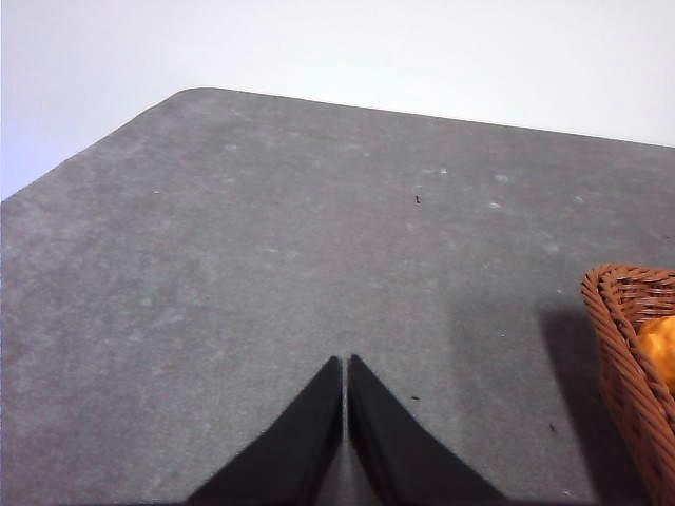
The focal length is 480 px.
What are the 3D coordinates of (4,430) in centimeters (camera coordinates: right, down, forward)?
(-16.4, 8.5, 22.7)

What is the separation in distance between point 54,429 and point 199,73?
1.991ft

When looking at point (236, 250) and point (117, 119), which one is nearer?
point (236, 250)

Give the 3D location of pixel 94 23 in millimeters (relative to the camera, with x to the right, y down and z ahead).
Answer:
(-368, -328, 689)

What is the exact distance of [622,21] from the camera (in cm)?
62.9

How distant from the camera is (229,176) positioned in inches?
18.98

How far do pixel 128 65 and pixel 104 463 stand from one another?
2.164 feet

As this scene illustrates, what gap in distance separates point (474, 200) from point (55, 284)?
0.374 meters

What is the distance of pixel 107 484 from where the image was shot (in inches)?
8.31

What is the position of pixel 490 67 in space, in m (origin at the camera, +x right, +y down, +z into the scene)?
(0.197, -0.260, 0.678)

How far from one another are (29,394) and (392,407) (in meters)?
0.231

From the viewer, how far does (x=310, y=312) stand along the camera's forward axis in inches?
12.68

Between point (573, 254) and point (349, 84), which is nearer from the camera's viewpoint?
point (573, 254)

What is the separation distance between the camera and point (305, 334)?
0.995 feet

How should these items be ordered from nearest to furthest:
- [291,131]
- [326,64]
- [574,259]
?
[574,259] < [291,131] < [326,64]

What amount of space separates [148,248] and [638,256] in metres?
0.414

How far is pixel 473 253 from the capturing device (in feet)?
1.337

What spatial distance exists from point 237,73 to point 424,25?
27.8cm

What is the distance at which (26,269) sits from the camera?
12.94 inches

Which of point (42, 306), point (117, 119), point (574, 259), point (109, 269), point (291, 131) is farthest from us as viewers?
point (117, 119)

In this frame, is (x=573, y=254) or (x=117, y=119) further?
(x=117, y=119)

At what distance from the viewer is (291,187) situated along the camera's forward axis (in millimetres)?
478

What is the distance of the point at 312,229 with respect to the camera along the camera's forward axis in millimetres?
414
